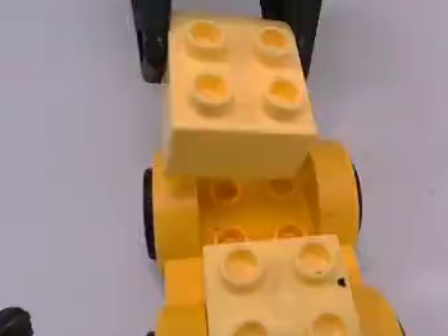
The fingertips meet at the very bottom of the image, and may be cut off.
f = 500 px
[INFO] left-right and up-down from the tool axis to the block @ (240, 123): 8 mm left / 30 mm up.
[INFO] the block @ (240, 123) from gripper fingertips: 44 mm.
